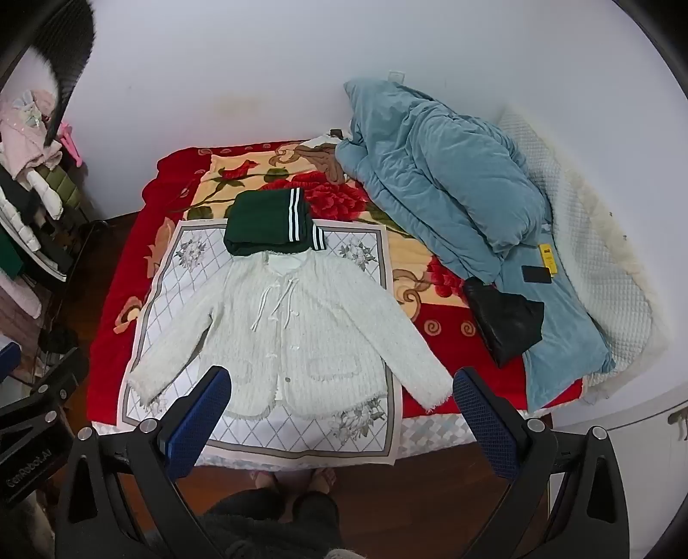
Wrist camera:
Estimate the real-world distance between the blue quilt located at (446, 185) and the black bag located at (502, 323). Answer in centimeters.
49.2 cm.

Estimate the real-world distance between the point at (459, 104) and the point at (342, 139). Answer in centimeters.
71.6 cm.

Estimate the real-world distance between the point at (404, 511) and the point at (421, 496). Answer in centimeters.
10.5 cm.

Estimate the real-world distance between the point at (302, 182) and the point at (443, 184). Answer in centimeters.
59.8 cm.

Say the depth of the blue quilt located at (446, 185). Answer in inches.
30.9 in.

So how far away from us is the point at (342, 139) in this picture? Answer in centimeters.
105.7 cm.

